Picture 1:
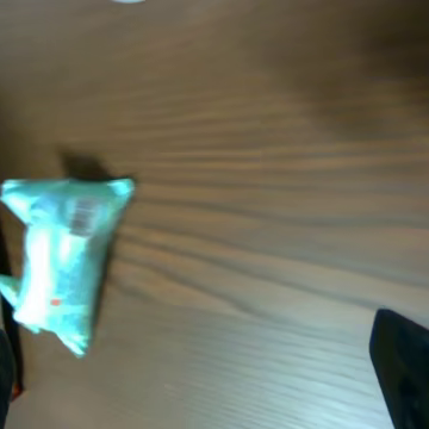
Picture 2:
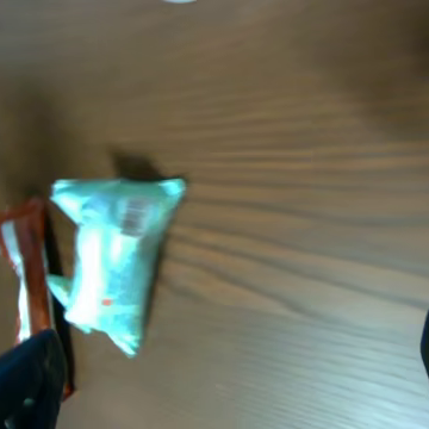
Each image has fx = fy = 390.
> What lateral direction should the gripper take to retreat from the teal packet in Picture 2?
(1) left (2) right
2
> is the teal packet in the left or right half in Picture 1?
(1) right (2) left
2
